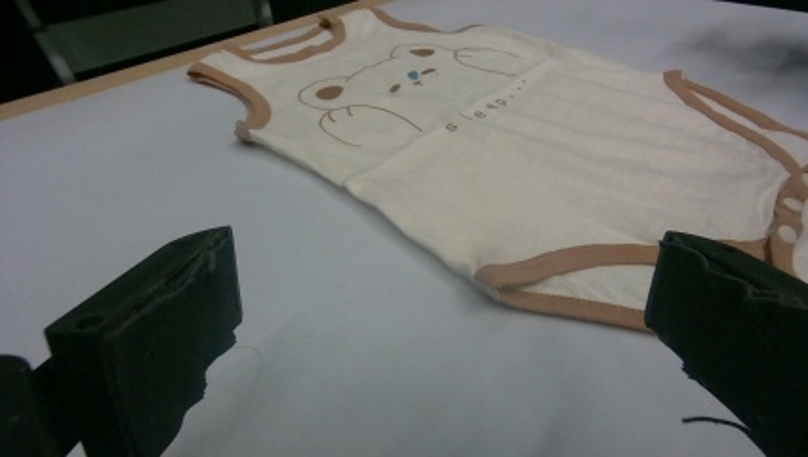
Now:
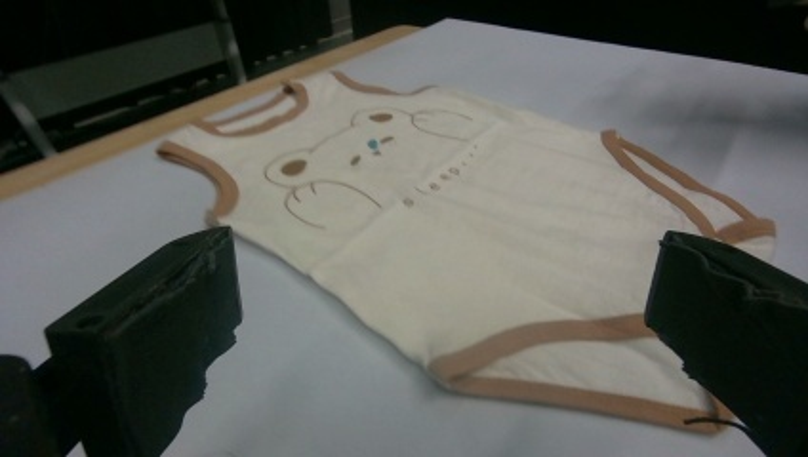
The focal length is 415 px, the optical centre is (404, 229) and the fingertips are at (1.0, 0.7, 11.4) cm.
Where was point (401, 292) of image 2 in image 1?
[444, 207]
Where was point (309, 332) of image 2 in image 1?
[343, 239]
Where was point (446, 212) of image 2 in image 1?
[493, 138]
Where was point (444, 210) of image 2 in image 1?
[491, 136]
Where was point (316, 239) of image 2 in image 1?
[352, 155]
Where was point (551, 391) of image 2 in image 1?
[613, 311]
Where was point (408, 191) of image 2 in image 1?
[451, 117]
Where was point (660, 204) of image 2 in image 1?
[734, 141]
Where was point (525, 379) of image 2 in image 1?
[583, 298]
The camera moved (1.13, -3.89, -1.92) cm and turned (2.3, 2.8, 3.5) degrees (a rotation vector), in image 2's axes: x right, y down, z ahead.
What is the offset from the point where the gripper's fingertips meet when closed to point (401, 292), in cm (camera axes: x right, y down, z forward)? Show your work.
In image 1: (444, 207)
Lens distortion: small
With the camera's turn undone = (444, 207) rotated by (-2.3, -2.8, -3.5) degrees = (423, 222)
Parallax in y = 222 - 292 = -70 px
Pixels from centre = 222 - 229 = -7 px
Depth = (focal length × move down - pixels from centre × move ahead) / parallax = (415 × (-3.89) - (-7) × (-1.92)) / (-70) = (-1614.35 - 13.44) / (-70) = -1627.79 / (-70) = 23.3 cm
Right of the camera = (x - centre x) × depth / focal length = (401 - 404) × 23.3 / 415 = -0.2 cm
Down from the camera = (y - centre y) × depth / focal length = (292 - 229) × 23.3 / 415 = 3.5 cm
From the fingertips = (right, down, depth) - fingertips = (-0.2, 3.5, 23.3) - (1.0, 0.7, 11.4) = (-1.2, 2.8, 11.9) cm
If I closed now, would that point be between the fingertips? no
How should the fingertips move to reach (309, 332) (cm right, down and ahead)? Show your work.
In image 1: (343, 239)
Lens distortion: small
With the camera's turn undone = (343, 239) rotated by (-2.3, -2.8, -3.5) degrees = (323, 260)
Parallax in y = 260 - 332 = -72 px
Pixels from centre = 260 - 229 = 31 px
Depth = (focal length × move down - pixels from centre × move ahead) / parallax = (415 × (-3.89) - 31 × (-1.92)) / (-72) = (-1614.35 - (-59.52)) / (-72) = -1554.83 / (-72) = 21.6 cm
Right of the camera = (x - centre x) × depth / focal length = (309 - 404) × 21.6 / 415 = -4.9 cm
Down from the camera = (y - centre y) × depth / focal length = (332 - 229) × 21.6 / 415 = 5.4 cm
From the fingertips = (right, down, depth) - fingertips = (-4.9, 5.4, 21.6) - (1.0, 0.7, 11.4) = (-5.9, 4.7, 10.2) cm
If I closed now, would that point be between the fingertips? no
